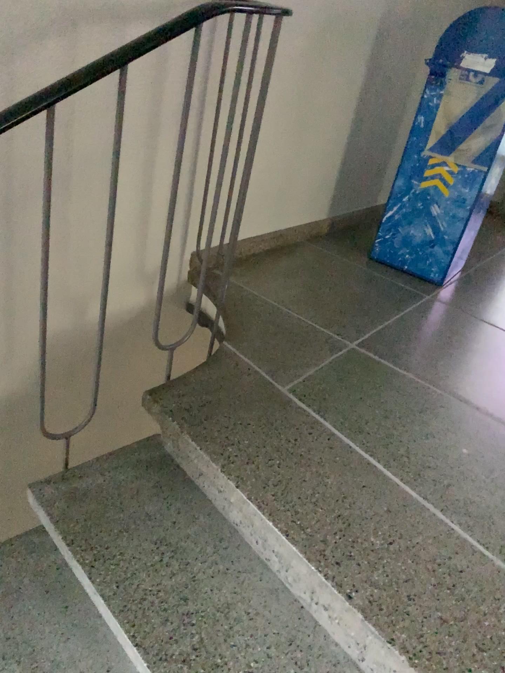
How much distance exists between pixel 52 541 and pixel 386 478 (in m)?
0.77

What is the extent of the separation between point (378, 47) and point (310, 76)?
1.91 feet

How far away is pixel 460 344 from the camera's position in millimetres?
2035

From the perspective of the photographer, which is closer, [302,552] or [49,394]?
[302,552]

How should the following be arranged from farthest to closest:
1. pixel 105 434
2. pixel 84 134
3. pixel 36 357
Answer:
pixel 105 434 > pixel 36 357 > pixel 84 134

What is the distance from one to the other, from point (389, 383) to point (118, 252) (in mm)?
985

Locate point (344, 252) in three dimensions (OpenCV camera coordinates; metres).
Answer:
(0.45, -0.37, 2.70)

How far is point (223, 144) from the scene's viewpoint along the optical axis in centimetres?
138

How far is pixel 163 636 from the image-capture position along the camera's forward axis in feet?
3.57

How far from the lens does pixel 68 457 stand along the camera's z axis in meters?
2.10

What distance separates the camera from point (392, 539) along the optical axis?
1.19 m

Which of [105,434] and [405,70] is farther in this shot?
[405,70]

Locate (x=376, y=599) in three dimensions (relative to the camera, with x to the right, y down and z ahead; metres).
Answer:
(0.24, 0.51, 1.05)

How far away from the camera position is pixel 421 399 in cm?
169

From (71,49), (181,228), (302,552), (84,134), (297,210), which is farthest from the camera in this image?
(297,210)

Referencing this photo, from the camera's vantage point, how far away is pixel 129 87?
162 cm

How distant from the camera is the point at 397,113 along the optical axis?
2.95 meters

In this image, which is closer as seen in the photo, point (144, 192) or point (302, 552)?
point (302, 552)

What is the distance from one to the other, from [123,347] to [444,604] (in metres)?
1.42

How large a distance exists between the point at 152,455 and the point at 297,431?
40 cm

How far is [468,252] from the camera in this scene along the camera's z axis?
2836 mm

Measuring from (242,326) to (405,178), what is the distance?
1.13 m

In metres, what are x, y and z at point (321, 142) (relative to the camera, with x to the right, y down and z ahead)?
(0.31, -0.84, 2.49)
